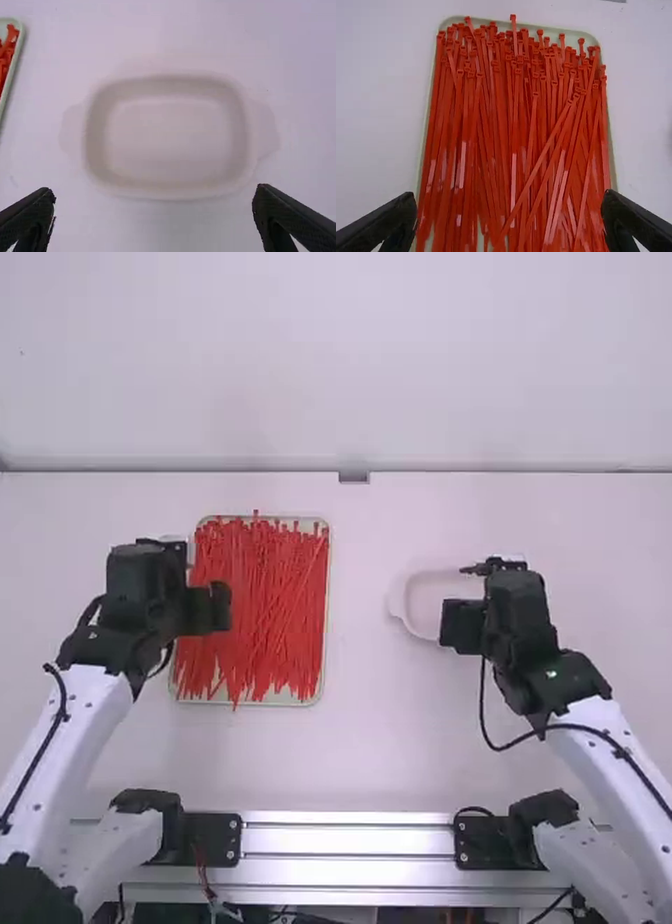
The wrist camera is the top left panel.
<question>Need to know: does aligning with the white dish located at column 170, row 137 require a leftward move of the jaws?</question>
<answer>no</answer>
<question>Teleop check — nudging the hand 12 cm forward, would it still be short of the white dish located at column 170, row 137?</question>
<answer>yes</answer>
